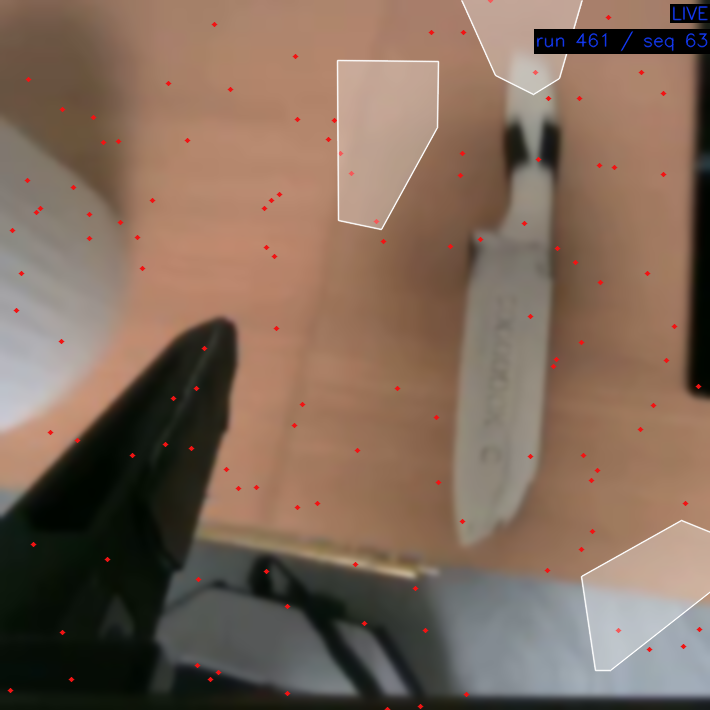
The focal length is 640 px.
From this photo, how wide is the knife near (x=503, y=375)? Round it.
4 cm
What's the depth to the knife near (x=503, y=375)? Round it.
31 cm
